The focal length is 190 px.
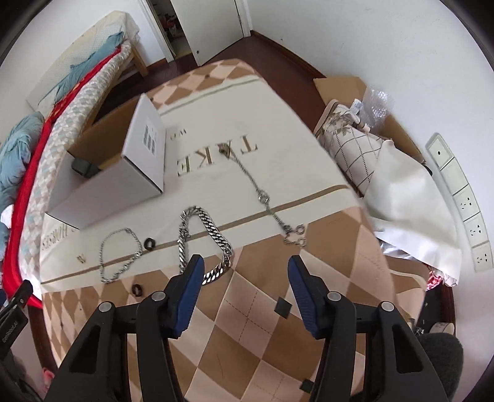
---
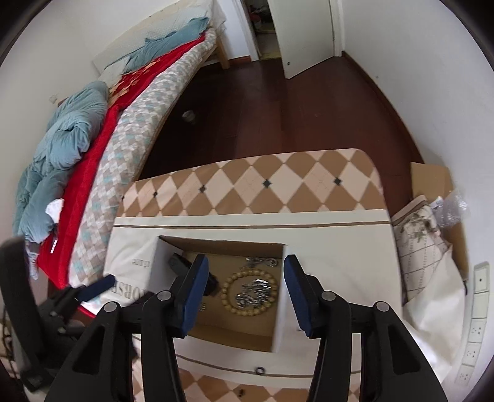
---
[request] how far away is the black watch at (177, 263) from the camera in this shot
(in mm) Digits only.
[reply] 241
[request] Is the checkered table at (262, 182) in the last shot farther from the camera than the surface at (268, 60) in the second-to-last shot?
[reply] no
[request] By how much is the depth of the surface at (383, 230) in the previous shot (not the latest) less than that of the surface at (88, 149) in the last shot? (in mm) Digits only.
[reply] 129
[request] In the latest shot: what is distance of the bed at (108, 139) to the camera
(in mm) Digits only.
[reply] 528
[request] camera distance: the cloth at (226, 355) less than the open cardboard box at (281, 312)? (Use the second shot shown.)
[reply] no
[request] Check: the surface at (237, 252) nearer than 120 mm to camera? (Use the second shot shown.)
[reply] no
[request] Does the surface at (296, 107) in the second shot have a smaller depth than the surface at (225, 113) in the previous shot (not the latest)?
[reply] no
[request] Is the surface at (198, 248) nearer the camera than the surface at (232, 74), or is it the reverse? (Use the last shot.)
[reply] surface at (198, 248)
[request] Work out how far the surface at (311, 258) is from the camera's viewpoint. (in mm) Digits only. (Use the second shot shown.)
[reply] 253
